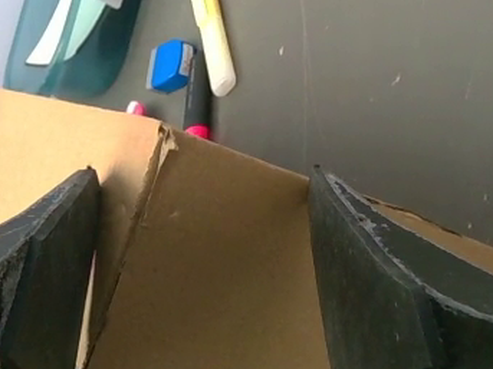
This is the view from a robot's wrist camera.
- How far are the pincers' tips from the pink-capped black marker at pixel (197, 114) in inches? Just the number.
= 12.0
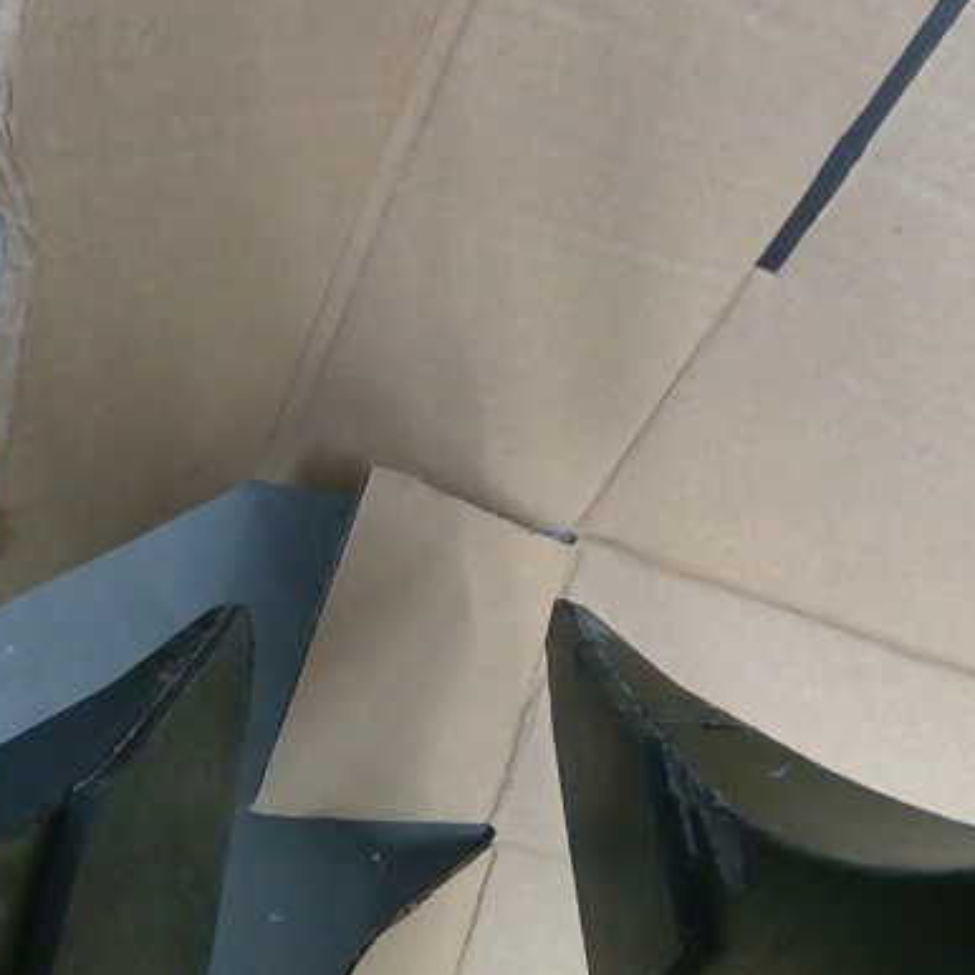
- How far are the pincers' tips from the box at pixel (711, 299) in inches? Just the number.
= 3.1
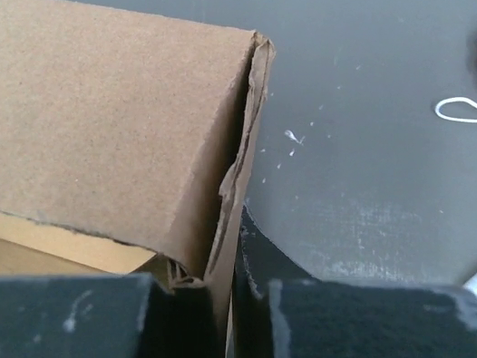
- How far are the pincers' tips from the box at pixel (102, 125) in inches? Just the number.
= 2.6
